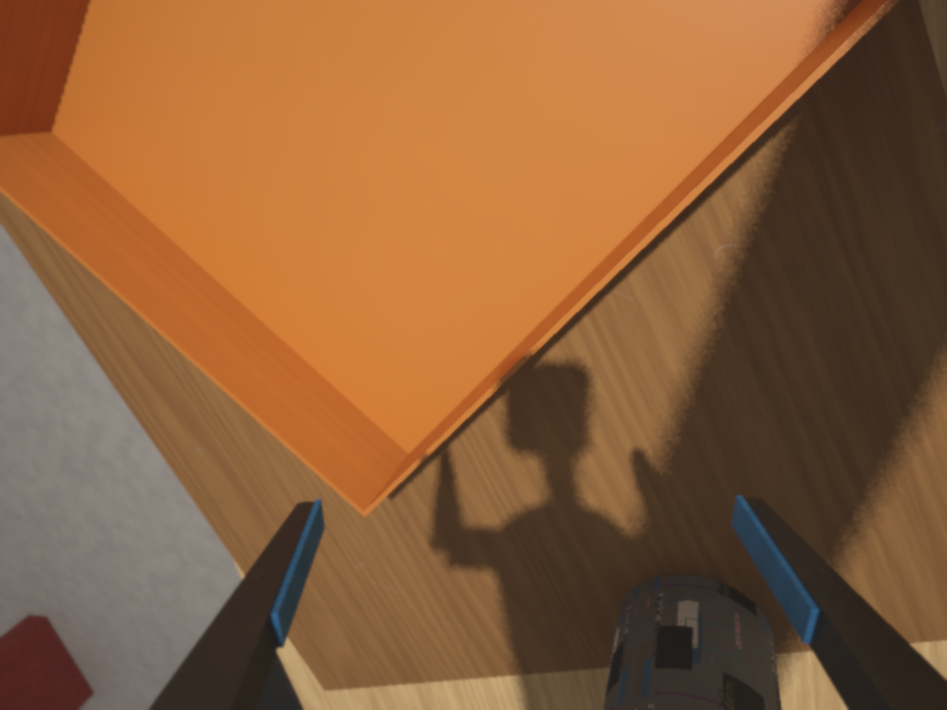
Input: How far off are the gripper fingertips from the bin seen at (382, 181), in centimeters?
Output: about 19.0 cm
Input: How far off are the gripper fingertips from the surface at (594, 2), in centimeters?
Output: about 18.4 cm
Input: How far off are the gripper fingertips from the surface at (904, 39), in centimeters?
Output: about 19.6 cm
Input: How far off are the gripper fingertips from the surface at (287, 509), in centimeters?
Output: about 29.8 cm
